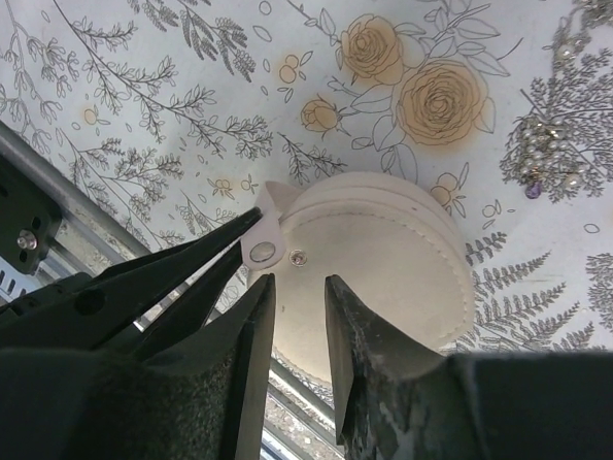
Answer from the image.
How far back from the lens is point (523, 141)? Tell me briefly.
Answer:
7.2 in.
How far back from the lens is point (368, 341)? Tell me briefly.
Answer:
3.3 in.
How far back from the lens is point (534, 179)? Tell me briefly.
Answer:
7.3 in.
